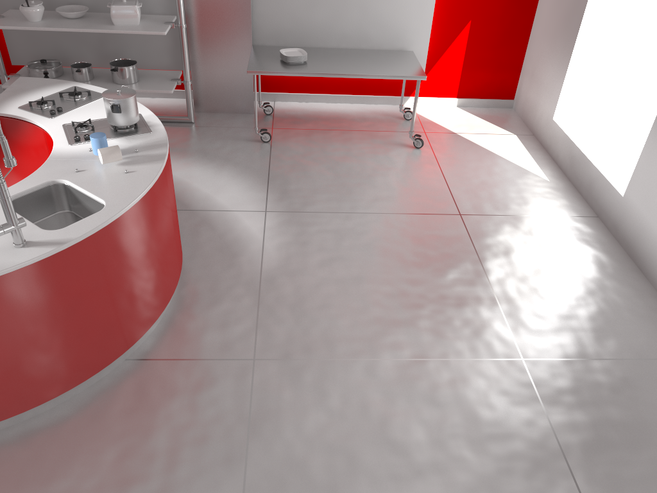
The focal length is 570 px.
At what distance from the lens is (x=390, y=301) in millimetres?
3545

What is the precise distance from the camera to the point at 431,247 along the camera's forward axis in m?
4.04

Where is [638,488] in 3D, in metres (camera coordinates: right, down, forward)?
(1.41, 1.10, 2.58)

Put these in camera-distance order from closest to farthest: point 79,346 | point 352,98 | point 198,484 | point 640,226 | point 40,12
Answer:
point 198,484 < point 79,346 < point 640,226 < point 40,12 < point 352,98

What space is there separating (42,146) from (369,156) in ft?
8.87

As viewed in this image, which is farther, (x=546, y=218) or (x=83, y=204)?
(x=546, y=218)

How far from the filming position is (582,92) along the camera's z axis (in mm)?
5141

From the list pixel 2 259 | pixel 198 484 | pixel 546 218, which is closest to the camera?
pixel 2 259

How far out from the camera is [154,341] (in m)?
3.17

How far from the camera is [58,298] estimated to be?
248 cm

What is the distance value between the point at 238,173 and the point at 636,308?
3104 millimetres

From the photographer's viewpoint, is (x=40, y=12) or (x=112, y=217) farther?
(x=40, y=12)

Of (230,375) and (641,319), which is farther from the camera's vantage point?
(641,319)

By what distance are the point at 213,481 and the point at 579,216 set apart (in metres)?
3.42

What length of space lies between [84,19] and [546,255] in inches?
170

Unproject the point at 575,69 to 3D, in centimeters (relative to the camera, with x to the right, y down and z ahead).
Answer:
(218, -156, 502)

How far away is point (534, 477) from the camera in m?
2.60

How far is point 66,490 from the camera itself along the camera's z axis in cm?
244

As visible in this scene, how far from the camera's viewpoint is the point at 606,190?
437 centimetres

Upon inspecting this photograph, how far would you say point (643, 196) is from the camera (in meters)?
3.91

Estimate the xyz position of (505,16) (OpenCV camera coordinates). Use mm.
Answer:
(1775, -2301, 5692)

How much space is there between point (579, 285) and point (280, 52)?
124 inches

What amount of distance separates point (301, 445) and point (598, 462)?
4.61ft
